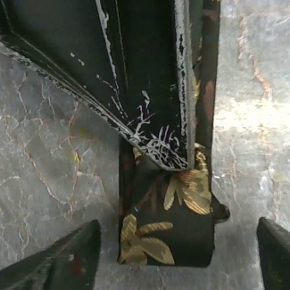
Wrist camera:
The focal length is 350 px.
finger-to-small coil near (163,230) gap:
1.6 cm
